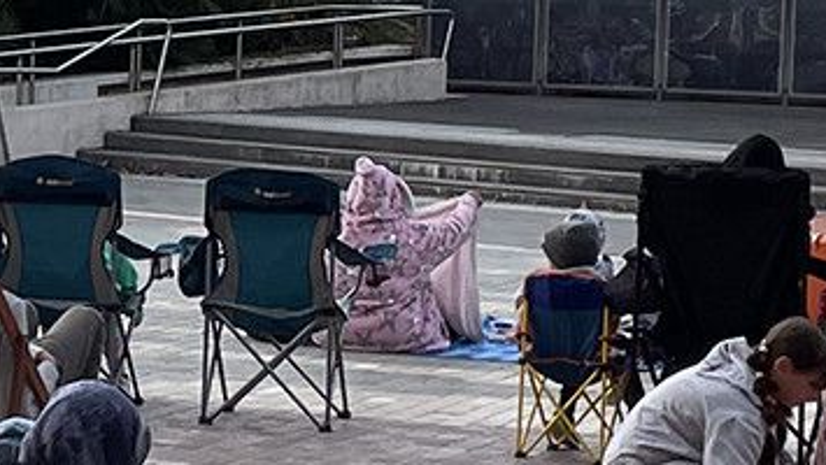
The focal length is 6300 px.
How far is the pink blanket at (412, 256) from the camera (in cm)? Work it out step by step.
Opposite edges: (378, 161), (378, 353)
Physical size ≈ 39.1 cm
Size in the image = 353 − 161 = 192 px
Distance from the camera = focal length × physical size / size in the image = 6300 × 39.1 / 192 = 1283.0 cm
